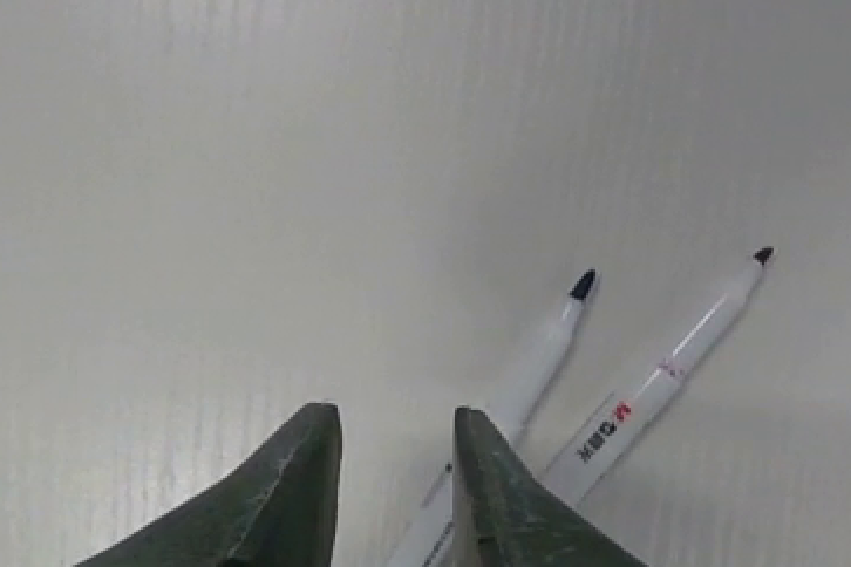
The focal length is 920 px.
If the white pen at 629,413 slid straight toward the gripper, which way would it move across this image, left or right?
left
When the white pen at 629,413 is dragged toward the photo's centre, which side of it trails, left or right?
right
